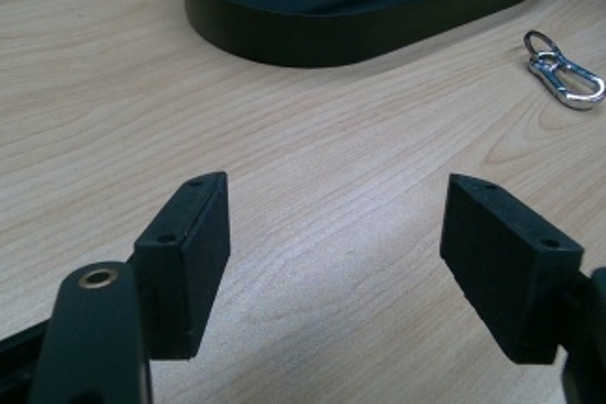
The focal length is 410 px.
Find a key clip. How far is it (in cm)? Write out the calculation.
Position in the image: (548, 62)
Opposite edges: (525, 46), (598, 103)
Size in the image = sqrt((598 - 525)^2 + (103 - 46)^2) = 93 px
Real size: about 5.1 cm
Distance from the camera = focal length * real size / size in the image = 410 * 5.1 / 93 = 22.5 cm
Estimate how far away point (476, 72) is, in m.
0.236
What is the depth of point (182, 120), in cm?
19.3
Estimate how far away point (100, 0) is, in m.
0.264
